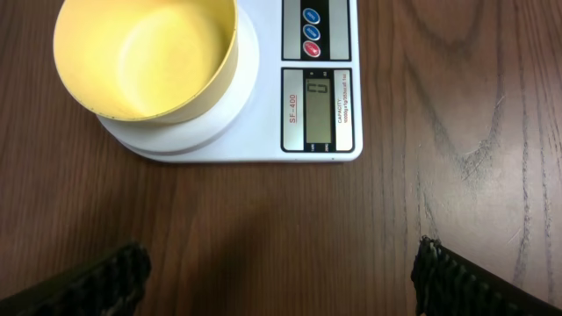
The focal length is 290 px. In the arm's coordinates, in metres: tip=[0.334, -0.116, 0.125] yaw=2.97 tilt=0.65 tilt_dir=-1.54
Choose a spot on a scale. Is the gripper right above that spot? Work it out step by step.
Scale: pixel (284, 118)
Where the gripper would land: (306, 231)
Error right in the picture: about -0.016 m
Error up in the picture: about 0.086 m
Picture right, in the arm's axes = (cos(yaw), sin(yaw)) = (cos(2.97), sin(2.97)) = (-0.985, 0.171)
Picture up, in the arm's axes = (-sin(yaw), cos(yaw)) = (-0.171, -0.985)
Move = error right * picture right + error up * picture up = -0.016 * (-0.985, 0.171) + 0.086 * (-0.171, -0.985) = (0.001, -0.087) m
Goal = tip + move = (0.334, -0.116) + (0.001, -0.087) = (0.335, -0.203) m
Length of the move = sqrt(0.001^2 + (-0.087)^2) = 0.087 m
Lined up (within 0.02 m)? 0.087 >= 0.02, so no
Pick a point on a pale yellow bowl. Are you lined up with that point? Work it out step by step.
Pale yellow bowl: pixel (147, 51)
Where the gripper would land: (306, 231)
Error right in the picture: about -0.119 m
Error up in the picture: about 0.135 m
Picture right, in the arm's axes = (cos(yaw), sin(yaw)) = (cos(2.97), sin(2.97)) = (-0.985, 0.171)
Picture up, in the arm's axes = (-sin(yaw), cos(yaw)) = (-0.171, -0.985)
Move = error right * picture right + error up * picture up = -0.119 * (-0.985, 0.171) + 0.135 * (-0.171, -0.985) = (0.094, -0.153) m
Goal = tip + move = (0.334, -0.116) + (0.094, -0.153) = (0.428, -0.269) m
Length of the move = sqrt(0.094^2 + (-0.153)^2) = 0.180 m
Lined up (within 0.02 m)? 0.180 >= 0.02, so no
